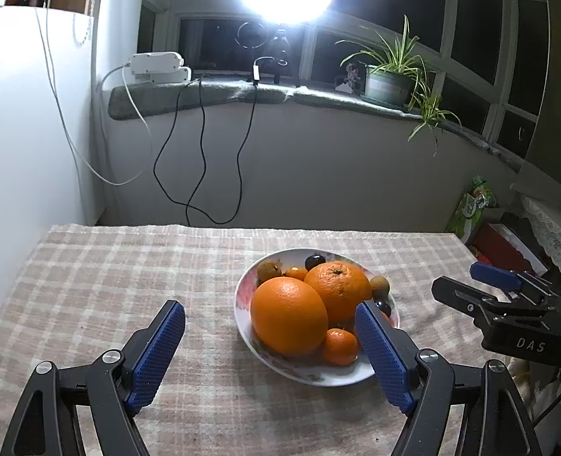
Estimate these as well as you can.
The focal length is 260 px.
Looking at this photo, is the surface at (233, 125) or the surface at (298, 322) farther from where the picture was taken? Answer: The surface at (233, 125) is deeper.
Looking at this photo, is the surface at (157, 208) or the surface at (402, 218) farther from where the picture was taken? Answer: The surface at (402, 218) is deeper.
Looking at this photo, is the surface at (127, 162) or the surface at (270, 271) farther from where the picture was taken? Answer: The surface at (127, 162) is deeper.
How much distance lies between the surface at (233, 125) and the surface at (157, 208), point to point? (Unit: inches) Answer: I get 11.6 in.
Checking: how far is the surface at (430, 217) from my camera right now? (Unit: inches) Answer: I'd estimate 33.4 in.
